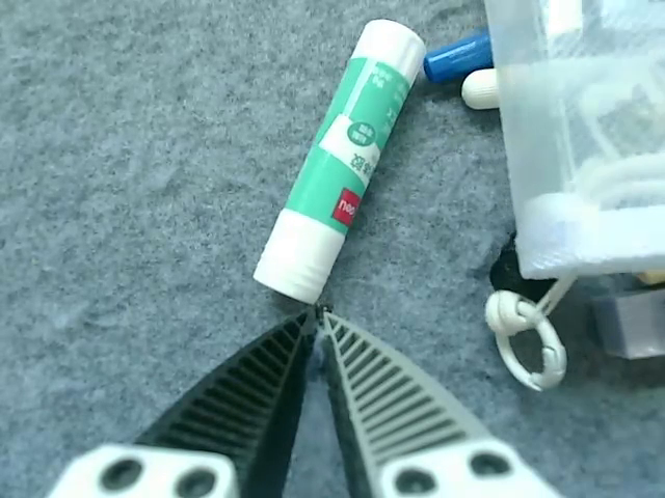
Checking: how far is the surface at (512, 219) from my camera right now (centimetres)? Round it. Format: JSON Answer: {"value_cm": 14}
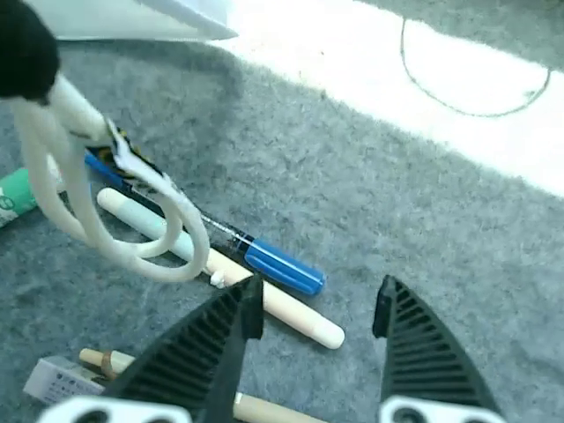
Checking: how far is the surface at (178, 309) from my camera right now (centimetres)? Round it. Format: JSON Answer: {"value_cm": 20}
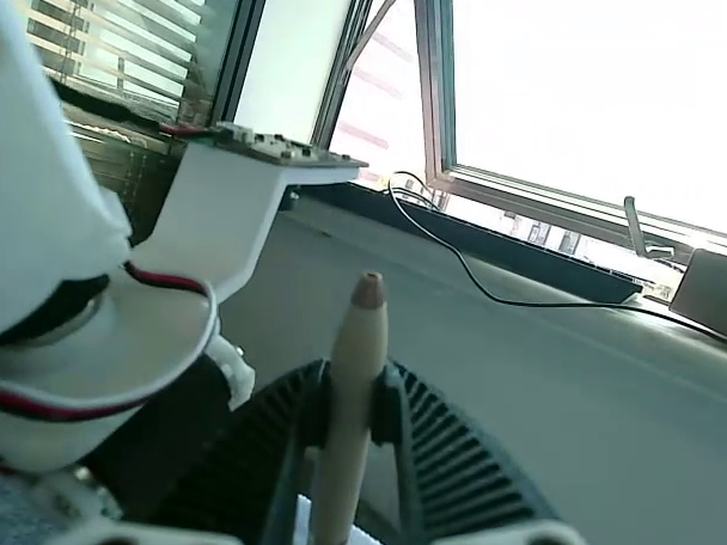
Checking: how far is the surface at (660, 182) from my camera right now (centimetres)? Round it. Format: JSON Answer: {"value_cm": 70}
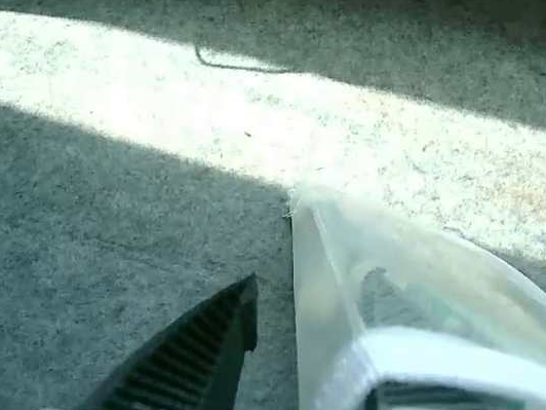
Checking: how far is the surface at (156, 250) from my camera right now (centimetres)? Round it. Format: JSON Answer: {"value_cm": 28}
